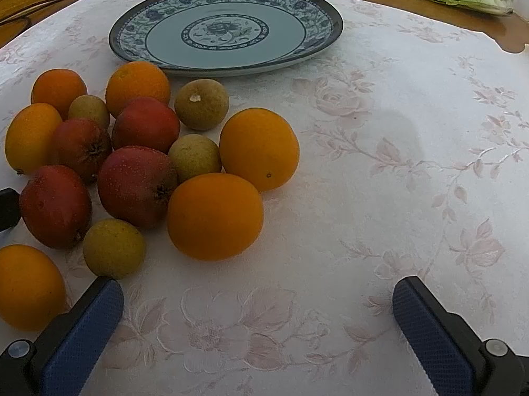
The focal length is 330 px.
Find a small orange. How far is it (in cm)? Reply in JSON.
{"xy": [259, 145], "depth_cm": 12.4}
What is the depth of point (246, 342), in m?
0.10
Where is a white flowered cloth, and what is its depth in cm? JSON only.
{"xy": [262, 382], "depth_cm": 9.4}
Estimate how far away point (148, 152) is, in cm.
12.1
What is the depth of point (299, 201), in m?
0.14
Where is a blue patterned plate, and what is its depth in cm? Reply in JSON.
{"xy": [224, 27], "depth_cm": 23.6}
